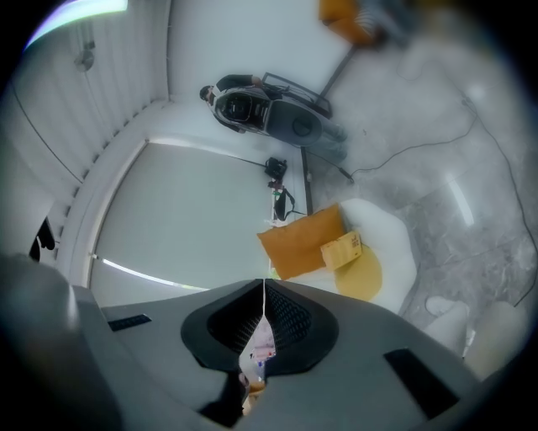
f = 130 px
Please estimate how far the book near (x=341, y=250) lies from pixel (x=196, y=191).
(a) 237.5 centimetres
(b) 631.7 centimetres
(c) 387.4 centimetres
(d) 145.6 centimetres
d
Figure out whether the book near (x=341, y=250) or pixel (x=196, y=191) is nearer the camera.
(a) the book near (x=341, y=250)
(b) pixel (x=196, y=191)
a
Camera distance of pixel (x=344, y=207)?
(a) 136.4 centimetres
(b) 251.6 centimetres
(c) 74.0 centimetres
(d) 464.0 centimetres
c
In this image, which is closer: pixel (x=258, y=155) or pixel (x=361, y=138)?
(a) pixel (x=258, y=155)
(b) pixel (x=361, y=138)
b
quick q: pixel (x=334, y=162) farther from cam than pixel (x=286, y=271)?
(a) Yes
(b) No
a
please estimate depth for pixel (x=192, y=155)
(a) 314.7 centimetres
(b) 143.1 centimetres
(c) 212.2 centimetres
b
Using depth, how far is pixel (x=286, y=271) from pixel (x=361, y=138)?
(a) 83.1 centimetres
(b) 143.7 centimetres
b
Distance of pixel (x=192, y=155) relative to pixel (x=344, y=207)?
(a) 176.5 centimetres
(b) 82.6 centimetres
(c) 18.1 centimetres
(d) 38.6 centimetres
a
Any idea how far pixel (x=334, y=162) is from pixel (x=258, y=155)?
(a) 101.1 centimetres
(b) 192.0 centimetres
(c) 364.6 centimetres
a
